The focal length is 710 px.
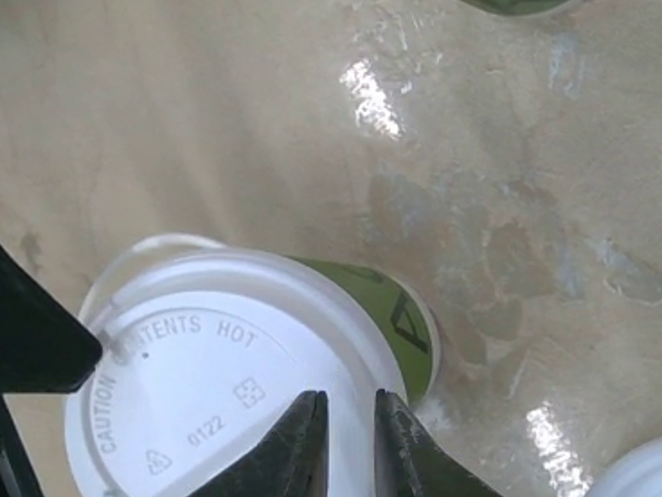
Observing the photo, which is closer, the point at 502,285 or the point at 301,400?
the point at 301,400

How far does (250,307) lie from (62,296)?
0.247 meters

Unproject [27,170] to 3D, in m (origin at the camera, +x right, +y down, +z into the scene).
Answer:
(-0.162, -0.041, 0.388)

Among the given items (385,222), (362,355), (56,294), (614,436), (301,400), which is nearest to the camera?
(301,400)

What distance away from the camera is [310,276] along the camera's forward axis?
172 millimetres

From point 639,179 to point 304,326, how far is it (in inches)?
5.27

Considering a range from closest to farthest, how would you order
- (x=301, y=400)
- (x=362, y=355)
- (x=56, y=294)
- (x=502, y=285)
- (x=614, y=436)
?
(x=301, y=400), (x=362, y=355), (x=614, y=436), (x=502, y=285), (x=56, y=294)

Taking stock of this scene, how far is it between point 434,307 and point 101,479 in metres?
0.138

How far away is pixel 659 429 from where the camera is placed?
22.7cm

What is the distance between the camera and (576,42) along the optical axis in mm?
242

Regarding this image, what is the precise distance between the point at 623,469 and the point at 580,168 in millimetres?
100

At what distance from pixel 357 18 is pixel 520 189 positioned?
95 millimetres

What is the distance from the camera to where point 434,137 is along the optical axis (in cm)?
26.8

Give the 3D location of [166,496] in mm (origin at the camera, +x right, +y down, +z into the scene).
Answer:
(-41, 61, 171)

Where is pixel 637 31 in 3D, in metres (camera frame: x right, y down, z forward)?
(0.099, -0.070, 0.231)

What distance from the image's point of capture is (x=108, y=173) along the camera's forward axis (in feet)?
1.170

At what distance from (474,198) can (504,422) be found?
0.271ft

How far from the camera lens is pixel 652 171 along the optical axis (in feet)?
0.751

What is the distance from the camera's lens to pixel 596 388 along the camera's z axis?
0.778ft

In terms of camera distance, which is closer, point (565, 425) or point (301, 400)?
point (301, 400)

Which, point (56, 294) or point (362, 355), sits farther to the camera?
point (56, 294)

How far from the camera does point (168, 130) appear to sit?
0.336 m

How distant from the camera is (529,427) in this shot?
0.816 feet
